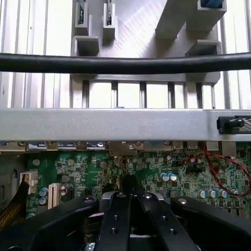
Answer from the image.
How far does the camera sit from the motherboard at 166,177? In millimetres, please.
247mm
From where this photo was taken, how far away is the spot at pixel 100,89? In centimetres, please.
28.0cm
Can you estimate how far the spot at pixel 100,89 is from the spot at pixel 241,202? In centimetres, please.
22.9cm
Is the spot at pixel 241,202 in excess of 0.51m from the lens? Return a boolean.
False
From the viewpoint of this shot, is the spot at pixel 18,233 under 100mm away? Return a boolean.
True
